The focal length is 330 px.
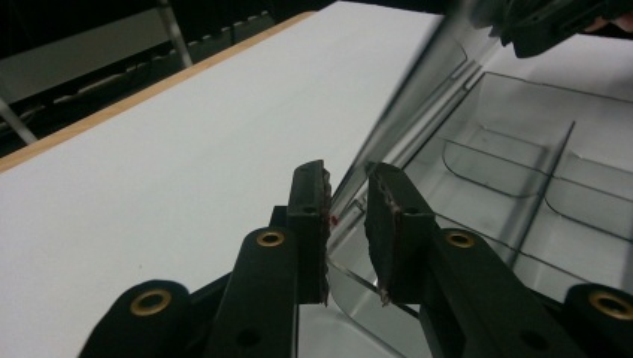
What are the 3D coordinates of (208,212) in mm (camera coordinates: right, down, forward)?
(-72, 22, 216)

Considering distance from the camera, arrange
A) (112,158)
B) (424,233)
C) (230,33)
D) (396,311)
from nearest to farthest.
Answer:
(424,233) → (396,311) → (112,158) → (230,33)

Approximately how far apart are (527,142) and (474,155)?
45 mm

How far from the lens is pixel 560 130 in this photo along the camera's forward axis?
213 mm

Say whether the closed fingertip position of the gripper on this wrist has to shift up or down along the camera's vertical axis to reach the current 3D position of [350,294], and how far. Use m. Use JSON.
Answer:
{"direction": "down", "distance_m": 0.041}

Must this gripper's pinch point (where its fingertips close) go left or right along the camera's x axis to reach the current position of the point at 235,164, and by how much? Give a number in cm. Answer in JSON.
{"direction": "left", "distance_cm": 7.2}

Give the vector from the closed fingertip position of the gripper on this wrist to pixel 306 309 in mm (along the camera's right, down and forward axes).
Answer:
(-15, 58, 48)

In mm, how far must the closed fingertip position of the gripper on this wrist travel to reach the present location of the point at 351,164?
122

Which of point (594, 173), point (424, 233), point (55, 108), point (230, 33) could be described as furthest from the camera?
point (230, 33)

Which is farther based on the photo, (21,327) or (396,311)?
(21,327)

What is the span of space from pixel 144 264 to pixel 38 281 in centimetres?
6.4

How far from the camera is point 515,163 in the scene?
0.211m

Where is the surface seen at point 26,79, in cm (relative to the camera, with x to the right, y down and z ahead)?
(-121.0, -41.5, 134.1)

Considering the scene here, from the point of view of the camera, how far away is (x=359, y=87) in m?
0.315

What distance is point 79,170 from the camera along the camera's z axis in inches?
10.42

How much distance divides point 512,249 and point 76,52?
178.3 centimetres

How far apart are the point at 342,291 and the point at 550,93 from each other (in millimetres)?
181

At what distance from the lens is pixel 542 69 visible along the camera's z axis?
0.304 metres

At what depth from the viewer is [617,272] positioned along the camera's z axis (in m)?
0.158

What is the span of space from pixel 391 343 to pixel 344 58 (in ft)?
0.994

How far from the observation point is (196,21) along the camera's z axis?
225.5 centimetres

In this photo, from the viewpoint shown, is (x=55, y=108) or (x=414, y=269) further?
(x=55, y=108)

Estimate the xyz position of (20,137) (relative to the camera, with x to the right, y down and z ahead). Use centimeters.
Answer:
(-134.4, -18.8, 145.8)

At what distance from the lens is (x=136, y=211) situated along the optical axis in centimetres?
22.4

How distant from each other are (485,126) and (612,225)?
101 mm

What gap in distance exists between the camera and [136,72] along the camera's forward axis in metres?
1.954

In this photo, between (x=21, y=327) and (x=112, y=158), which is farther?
(x=112, y=158)
